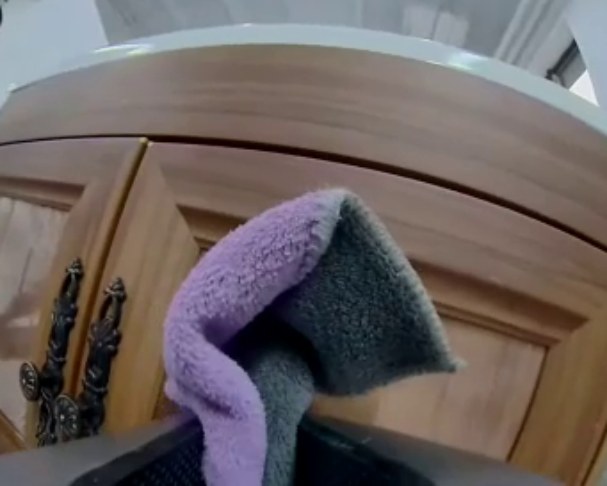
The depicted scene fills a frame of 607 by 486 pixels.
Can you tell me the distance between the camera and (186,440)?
0.061 m

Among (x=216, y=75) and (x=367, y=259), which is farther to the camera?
(x=216, y=75)

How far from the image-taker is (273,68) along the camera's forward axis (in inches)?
5.34

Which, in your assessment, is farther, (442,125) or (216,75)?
(216,75)

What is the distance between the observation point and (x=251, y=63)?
13.9 cm

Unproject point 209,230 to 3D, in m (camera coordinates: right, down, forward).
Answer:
(-0.042, -0.006, 0.116)

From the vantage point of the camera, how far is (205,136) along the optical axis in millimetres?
128

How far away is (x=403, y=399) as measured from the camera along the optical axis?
3.73 inches

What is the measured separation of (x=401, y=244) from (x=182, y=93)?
0.143 meters

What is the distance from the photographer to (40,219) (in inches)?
5.50

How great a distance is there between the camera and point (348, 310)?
0.277ft

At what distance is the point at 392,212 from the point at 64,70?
1.010 ft

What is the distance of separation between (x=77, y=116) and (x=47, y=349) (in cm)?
16.9

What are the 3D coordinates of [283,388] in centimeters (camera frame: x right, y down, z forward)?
(-0.6, 4.9, 8.2)

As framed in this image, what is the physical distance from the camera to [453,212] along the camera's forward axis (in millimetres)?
107

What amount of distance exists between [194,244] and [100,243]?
57mm

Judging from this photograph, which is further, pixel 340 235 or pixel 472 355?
pixel 472 355
